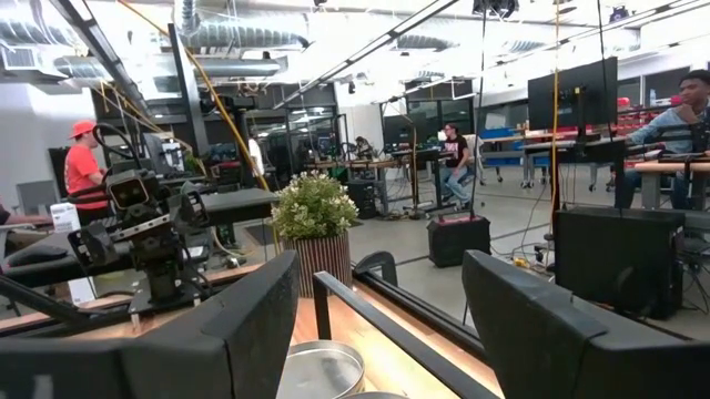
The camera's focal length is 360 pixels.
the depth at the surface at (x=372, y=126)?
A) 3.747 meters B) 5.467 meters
B)
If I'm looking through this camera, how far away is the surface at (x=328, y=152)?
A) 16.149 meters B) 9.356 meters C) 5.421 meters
C)
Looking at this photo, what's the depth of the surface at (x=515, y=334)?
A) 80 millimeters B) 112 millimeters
A)
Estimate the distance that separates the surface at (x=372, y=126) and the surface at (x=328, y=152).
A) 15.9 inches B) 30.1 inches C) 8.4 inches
B)
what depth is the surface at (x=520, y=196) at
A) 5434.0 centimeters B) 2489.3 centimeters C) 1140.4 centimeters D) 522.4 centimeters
D)
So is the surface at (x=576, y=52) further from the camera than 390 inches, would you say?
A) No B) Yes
A)
